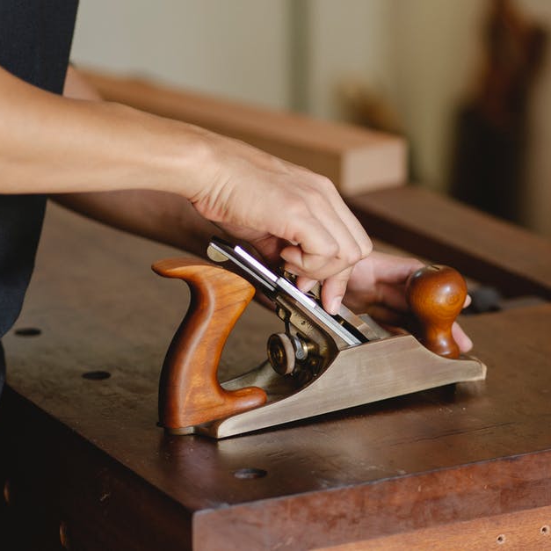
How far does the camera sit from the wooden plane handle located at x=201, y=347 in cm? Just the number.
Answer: 124
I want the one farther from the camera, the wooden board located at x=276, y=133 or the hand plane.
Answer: wooden board
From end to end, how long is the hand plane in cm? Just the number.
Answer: 22
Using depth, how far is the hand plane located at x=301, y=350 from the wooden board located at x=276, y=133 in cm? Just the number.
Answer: 85
